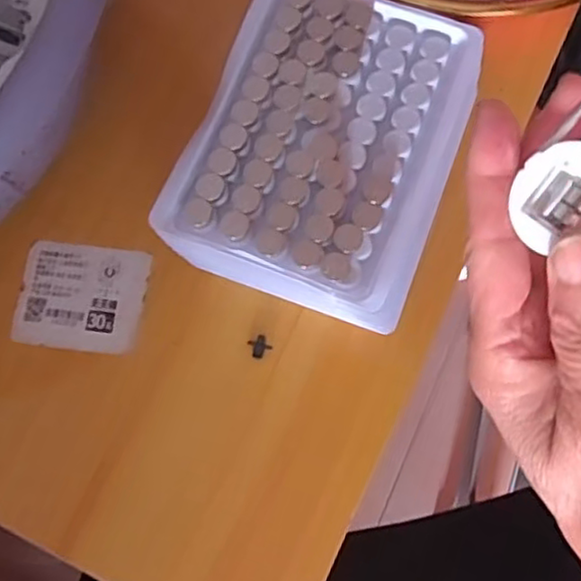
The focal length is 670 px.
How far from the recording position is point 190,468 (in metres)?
0.29

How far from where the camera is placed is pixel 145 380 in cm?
30.3

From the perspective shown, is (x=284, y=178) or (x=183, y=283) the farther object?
(x=183, y=283)

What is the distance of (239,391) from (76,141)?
15.2cm

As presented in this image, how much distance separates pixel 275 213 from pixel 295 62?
0.07 metres

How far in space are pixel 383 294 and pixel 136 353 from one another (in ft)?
0.40

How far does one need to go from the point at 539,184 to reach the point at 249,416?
0.16 meters

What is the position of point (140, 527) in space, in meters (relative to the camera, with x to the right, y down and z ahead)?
(-0.062, 0.099, 0.285)

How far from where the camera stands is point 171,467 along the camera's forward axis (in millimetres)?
292

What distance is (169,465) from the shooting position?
292mm

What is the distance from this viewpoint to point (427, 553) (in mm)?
412

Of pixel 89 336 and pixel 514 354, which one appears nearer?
pixel 514 354

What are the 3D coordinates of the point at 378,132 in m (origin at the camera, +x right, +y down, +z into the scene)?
(0.036, -0.065, 0.273)

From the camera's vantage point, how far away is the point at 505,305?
0.646 feet

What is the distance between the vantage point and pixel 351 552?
40.8 centimetres

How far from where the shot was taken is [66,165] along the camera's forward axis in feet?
1.10

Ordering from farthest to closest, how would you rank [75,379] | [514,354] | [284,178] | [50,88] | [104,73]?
[104,73]
[75,379]
[284,178]
[50,88]
[514,354]

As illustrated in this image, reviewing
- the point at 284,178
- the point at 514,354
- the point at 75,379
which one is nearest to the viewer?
the point at 514,354

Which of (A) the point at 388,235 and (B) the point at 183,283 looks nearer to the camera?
(A) the point at 388,235

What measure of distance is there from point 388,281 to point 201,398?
0.332 ft

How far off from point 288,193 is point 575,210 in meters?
0.11

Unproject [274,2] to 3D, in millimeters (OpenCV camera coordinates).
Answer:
(-7, -123, 283)

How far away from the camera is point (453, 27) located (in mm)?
278
